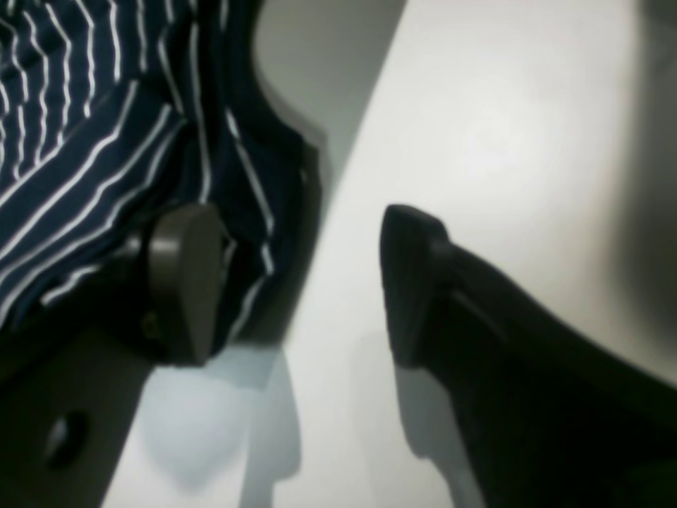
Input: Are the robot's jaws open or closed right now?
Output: They're open.
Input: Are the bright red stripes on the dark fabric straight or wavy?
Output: The stripes on the fabric are white, not red, and they bend along with its folds.
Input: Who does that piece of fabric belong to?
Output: The photo can't tell me that.
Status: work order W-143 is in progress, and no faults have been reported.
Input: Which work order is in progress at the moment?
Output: Work order W-143 is in progress.
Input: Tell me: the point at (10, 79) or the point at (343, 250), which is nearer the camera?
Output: point at (343, 250)
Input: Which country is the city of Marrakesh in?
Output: Marrakesh is in Morocco.
